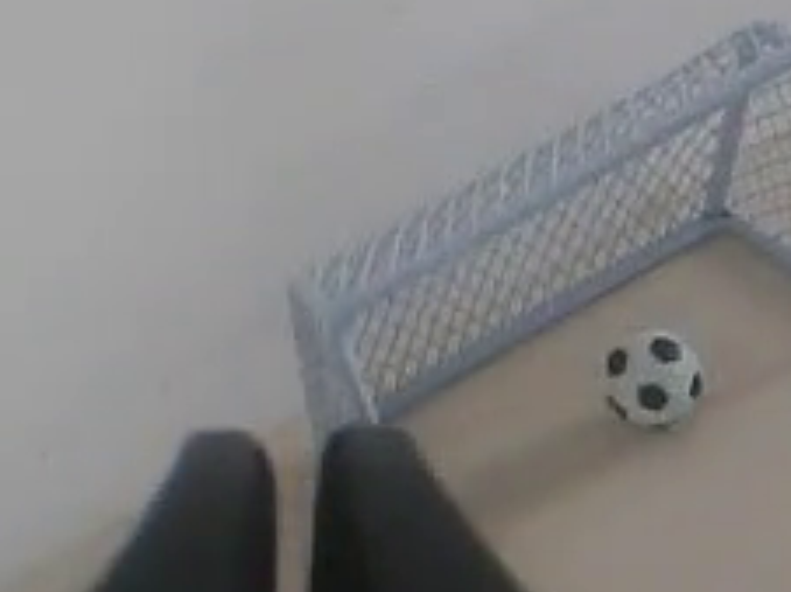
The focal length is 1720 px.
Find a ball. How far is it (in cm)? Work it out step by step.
Location: (656, 376)
Edge pixels: (603, 380), (705, 380)
Apparent size = 705 - 603 = 102 px
True size: about 3.8 cm
Depth = focal length * true size / apparent size = 1720 * 3.8 / 102 = 64.1 cm
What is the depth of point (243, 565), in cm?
9.4
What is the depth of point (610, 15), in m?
0.686
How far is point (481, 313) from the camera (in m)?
0.689
